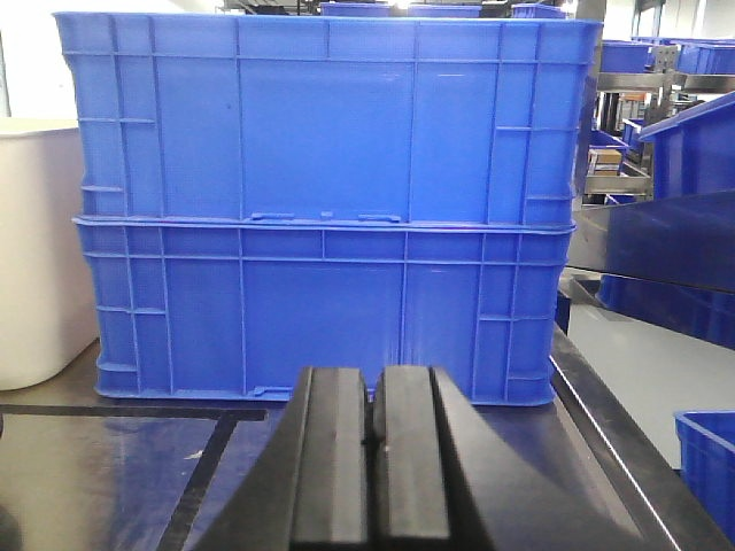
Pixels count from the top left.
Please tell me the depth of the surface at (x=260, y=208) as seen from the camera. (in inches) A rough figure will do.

18in

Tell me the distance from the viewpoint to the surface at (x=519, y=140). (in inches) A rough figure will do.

18in

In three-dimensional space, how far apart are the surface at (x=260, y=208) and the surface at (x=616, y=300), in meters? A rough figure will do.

0.37m

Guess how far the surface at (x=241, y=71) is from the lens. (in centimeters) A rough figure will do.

44cm

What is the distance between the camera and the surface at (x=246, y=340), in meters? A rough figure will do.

0.50m

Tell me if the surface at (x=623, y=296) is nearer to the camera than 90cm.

Yes

